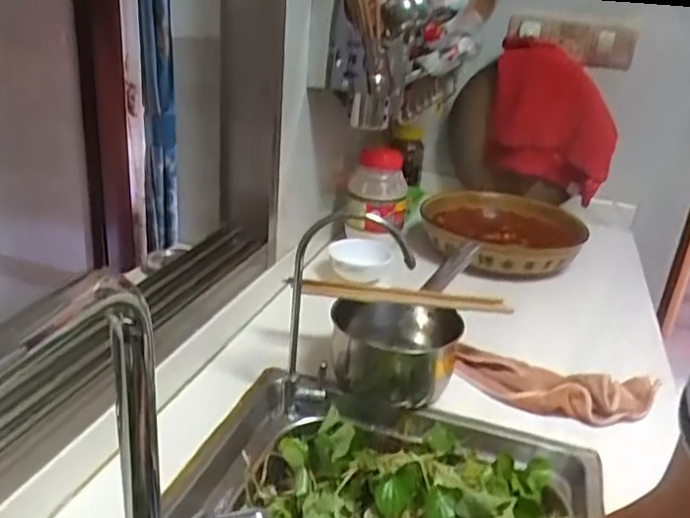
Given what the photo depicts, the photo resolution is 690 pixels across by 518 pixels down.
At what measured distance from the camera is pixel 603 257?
1454mm

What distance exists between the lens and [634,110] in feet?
4.438

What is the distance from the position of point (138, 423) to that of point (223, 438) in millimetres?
308

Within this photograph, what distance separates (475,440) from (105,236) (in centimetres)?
210.1

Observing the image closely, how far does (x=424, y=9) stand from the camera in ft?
3.375

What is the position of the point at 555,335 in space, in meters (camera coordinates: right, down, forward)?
(0.492, 0.178, 1.468)

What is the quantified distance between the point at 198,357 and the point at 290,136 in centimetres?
37.4

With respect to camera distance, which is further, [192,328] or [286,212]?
[286,212]

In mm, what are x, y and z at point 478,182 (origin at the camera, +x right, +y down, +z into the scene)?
(293, -166, 1373)

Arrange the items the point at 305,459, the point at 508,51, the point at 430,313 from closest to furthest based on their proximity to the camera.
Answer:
the point at 305,459 → the point at 430,313 → the point at 508,51

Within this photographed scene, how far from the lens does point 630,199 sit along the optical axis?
142.6cm

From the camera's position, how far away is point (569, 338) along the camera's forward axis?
1478 millimetres

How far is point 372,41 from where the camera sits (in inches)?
39.14

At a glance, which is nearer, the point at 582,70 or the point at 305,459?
the point at 305,459

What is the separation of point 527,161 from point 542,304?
0.331 m

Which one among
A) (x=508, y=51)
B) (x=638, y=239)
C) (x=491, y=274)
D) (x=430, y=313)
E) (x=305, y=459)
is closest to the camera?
(x=305, y=459)

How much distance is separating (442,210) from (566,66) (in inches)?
15.92

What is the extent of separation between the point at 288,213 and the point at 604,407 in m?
0.599

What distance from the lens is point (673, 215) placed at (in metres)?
1.450

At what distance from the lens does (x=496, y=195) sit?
1331mm

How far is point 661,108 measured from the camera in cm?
136.8

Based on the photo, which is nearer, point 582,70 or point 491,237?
point 491,237

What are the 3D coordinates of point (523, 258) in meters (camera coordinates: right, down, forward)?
(0.310, -0.001, 1.087)
